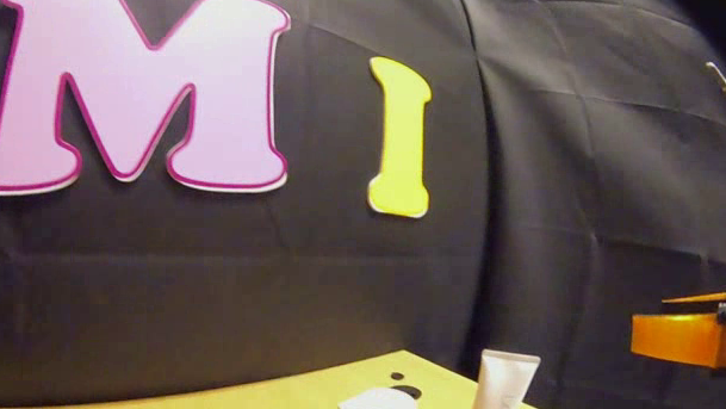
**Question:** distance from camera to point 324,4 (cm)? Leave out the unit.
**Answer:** 56.3

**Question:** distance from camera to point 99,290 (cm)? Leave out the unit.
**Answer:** 31.4

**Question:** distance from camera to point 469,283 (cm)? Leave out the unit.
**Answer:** 84.2

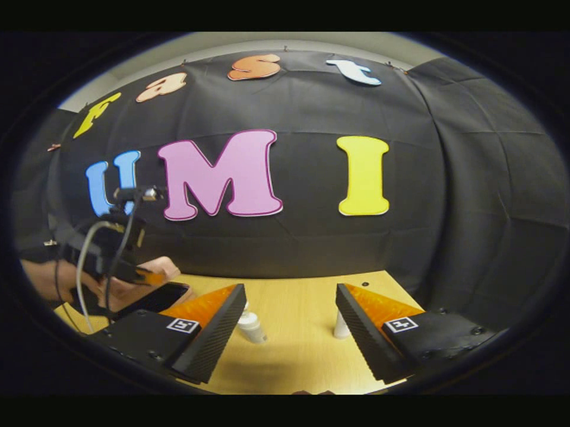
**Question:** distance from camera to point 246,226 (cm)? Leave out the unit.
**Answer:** 53.2

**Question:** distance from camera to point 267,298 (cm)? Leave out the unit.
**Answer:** 52.0

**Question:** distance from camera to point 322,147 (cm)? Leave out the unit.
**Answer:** 49.6

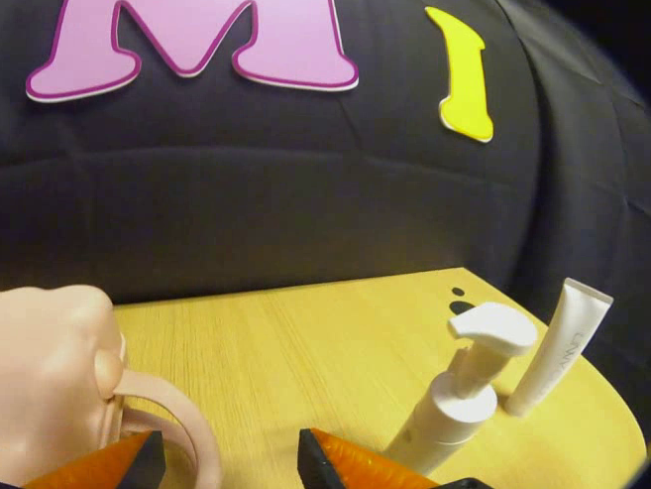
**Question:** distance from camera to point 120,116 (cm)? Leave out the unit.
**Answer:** 25.6

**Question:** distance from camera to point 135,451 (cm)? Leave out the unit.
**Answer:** 8.4

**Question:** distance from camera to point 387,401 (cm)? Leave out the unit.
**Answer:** 30.1

